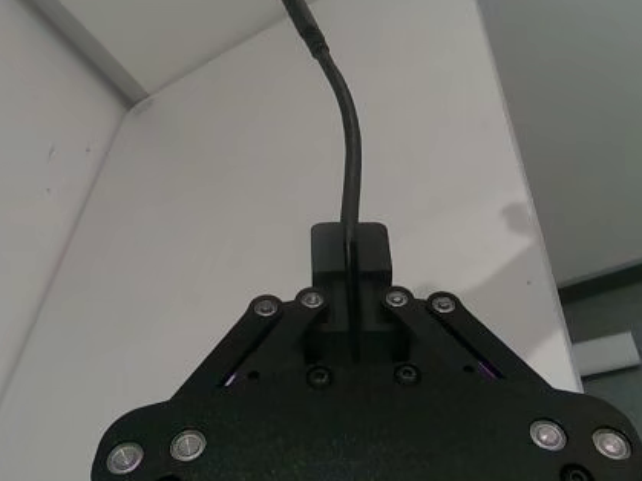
farthest of point (316, 81) and point (448, 198) ... Point (316, 81).
point (71, 379) distance to camera ... 0.594m.
camera proximity point (371, 449) vs point (406, 173) ... Point (371, 449).
point (429, 104) depth ... 0.524m.
depth of point (215, 301) ... 0.534m.
